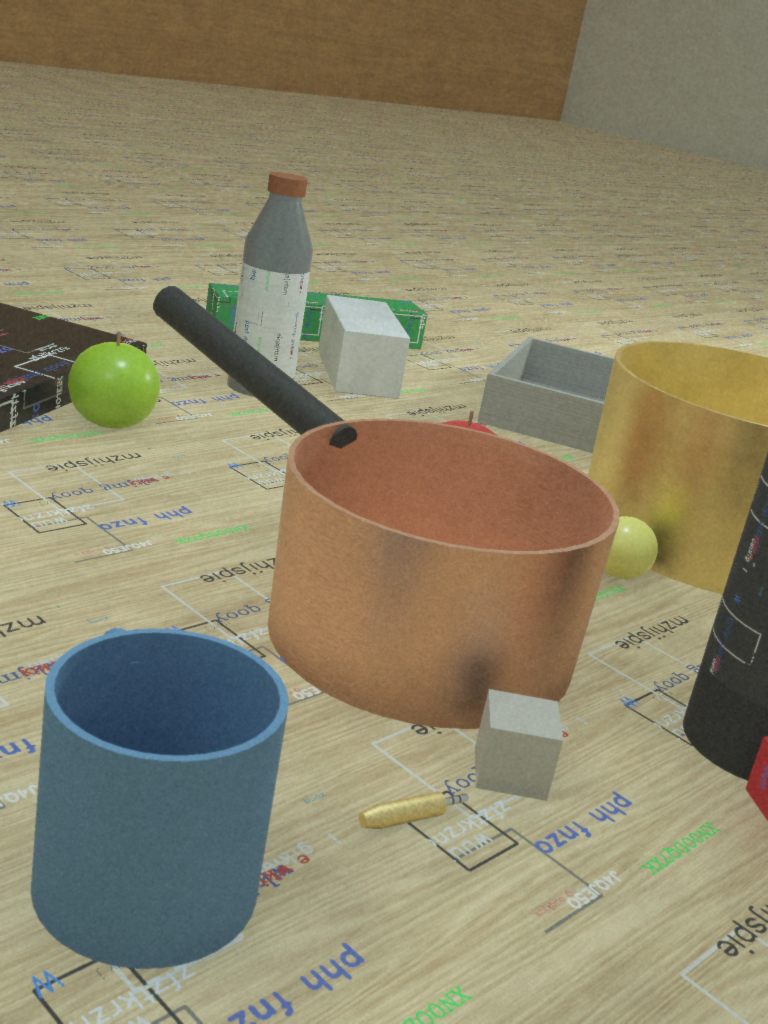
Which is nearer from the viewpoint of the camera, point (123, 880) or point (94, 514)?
point (123, 880)

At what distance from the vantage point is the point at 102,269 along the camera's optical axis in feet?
4.166

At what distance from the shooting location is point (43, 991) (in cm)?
38.4

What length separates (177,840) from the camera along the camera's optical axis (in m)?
0.380

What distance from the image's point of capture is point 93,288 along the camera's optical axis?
1192mm

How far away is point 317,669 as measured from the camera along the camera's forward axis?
0.576 m

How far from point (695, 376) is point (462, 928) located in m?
0.569

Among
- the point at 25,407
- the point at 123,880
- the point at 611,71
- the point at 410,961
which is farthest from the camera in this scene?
the point at 611,71

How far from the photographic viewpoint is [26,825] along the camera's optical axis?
1.489 feet

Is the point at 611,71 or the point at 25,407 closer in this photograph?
the point at 25,407

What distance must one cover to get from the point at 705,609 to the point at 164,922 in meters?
0.447

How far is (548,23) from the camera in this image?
4558 mm

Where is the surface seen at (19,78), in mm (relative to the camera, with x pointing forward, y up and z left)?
(2841, 1034, 869)

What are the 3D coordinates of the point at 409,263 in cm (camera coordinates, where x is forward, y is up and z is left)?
(158.7, 33.1, -3.4)

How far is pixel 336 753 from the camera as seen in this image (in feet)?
1.745

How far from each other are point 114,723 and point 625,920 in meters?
0.211

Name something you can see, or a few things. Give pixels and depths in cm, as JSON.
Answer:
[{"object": "ball", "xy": [632, 549], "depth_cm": 73.7}, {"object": "bottle", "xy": [275, 276], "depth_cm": 92.9}]

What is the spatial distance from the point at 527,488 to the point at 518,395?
326 mm
